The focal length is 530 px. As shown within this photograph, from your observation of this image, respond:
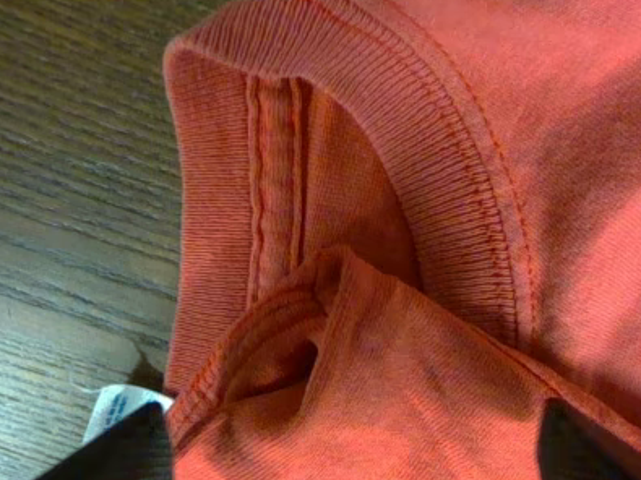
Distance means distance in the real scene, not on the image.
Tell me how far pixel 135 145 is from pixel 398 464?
0.284ft

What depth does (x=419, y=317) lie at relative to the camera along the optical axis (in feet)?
0.344

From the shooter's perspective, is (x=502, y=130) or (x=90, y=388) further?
(x=90, y=388)

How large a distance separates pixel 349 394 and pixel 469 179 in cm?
4.9

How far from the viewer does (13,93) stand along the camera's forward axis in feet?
0.372

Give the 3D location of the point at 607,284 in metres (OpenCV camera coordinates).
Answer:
(0.061, 0.010, 0.108)

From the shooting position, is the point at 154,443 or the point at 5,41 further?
the point at 5,41

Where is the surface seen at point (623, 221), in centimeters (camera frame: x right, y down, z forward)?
(6.2, -0.4, 10.3)

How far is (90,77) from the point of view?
0.366ft

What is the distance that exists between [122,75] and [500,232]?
0.084 m

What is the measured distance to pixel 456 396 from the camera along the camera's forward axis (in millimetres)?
104

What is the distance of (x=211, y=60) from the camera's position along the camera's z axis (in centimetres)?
10.6

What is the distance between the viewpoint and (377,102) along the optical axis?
0.105 meters

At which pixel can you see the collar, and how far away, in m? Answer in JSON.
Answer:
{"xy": [438, 161], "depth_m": 0.105}

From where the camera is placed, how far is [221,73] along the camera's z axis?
4.23 inches

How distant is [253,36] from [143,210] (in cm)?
4.3

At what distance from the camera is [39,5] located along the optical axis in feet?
0.360
